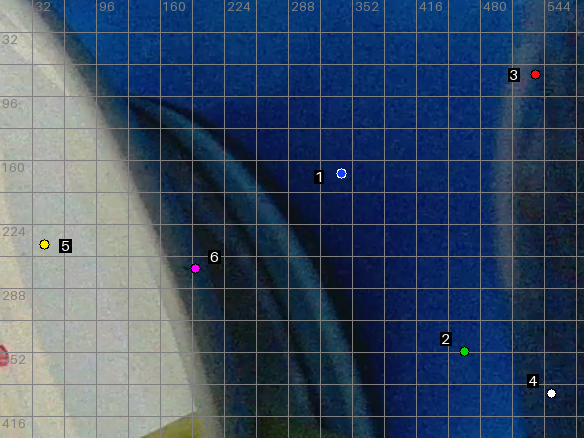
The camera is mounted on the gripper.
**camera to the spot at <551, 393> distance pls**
10.6 cm

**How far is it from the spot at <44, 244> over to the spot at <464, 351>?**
9.0 cm

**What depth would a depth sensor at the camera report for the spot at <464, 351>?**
11.9 cm

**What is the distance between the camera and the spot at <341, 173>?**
13.3 cm

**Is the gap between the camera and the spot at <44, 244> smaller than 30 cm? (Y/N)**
Y

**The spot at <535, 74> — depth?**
9.9 cm

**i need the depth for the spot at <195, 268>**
6.7 cm

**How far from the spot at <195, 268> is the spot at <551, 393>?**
6.9 cm

